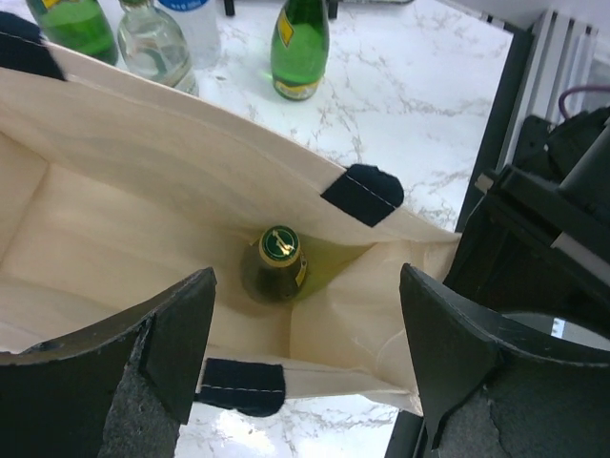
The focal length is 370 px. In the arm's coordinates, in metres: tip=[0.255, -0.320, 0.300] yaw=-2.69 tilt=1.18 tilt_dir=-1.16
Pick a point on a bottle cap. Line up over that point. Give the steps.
Bottle cap: pixel (280, 243)
Spot straight below the gripper: (286, 318)
Gap right in the picture ~ -0.010 m
Gap up in the picture ~ 0.039 m
Picture right, in the arm's axes = (cos(yaw), sin(yaw)) = (cos(-2.69), sin(-2.69)) = (-0.900, -0.436)
Picture up, in the arm's axes = (-sin(yaw), cos(yaw)) = (0.436, -0.900)
Move = gap right * picture right + gap up * picture up = -0.010 * (-0.900, -0.436) + 0.039 * (0.436, -0.900) = (0.026, -0.031) m
New position = tip + move = (0.255, -0.320) + (0.026, -0.031) = (0.281, -0.351) m
Distance to move = sqrt(0.026**2 + (-0.031)**2) = 0.040 m
Lined up to begin with (within 0.02 m)? 0.040 >= 0.02, so no
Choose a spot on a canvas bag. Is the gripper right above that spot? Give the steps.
Canvas bag: pixel (86, 202)
Spot straight below the gripper: (286, 318)
Gap right in the picture ~ -0.229 m
Gap up in the picture ~ 0.126 m
Picture right, in the arm's axes = (cos(yaw), sin(yaw)) = (cos(-2.69), sin(-2.69)) = (-0.900, -0.436)
Picture up, in the arm's axes = (-sin(yaw), cos(yaw)) = (0.436, -0.900)
Move = gap right * picture right + gap up * picture up = -0.229 * (-0.900, -0.436) + 0.126 * (0.436, -0.900) = (0.261, -0.014) m
New position = tip + move = (0.255, -0.320) + (0.261, -0.014) = (0.516, -0.334) m
Distance to move = sqrt(0.261**2 + (-0.014)**2) = 0.261 m
Lined up (within 0.02 m)? 0.261 >= 0.02, so no
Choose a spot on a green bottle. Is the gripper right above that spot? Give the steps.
Green bottle: pixel (74, 24)
Spot straight below the gripper: (286, 318)
Gap right in the picture ~ -0.233 m
Gap up in the picture ~ 0.300 m
Picture right, in the arm's axes = (cos(yaw), sin(yaw)) = (cos(-2.69), sin(-2.69)) = (-0.900, -0.436)
Picture up, in the arm's axes = (-sin(yaw), cos(yaw)) = (0.436, -0.900)
Move = gap right * picture right + gap up * picture up = -0.233 * (-0.900, -0.436) + 0.300 * (0.436, -0.900) = (0.341, -0.168) m
New position = tip + move = (0.255, -0.320) + (0.341, -0.168) = (0.596, -0.488) m
Distance to move = sqrt(0.341**2 + (-0.168)**2) = 0.380 m
Lined up (within 0.02 m)? 0.380 >= 0.02, so no
